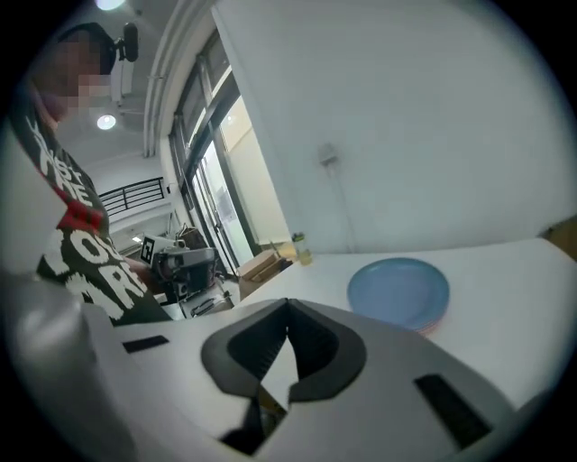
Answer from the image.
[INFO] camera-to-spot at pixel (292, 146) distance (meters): 0.67
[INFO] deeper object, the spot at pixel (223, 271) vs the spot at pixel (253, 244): spot at pixel (223, 271)
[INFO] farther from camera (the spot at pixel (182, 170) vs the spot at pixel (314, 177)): spot at pixel (182, 170)
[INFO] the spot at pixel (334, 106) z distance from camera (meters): 0.48
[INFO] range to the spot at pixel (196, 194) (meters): 2.59
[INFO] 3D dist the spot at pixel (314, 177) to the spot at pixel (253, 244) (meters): 1.30
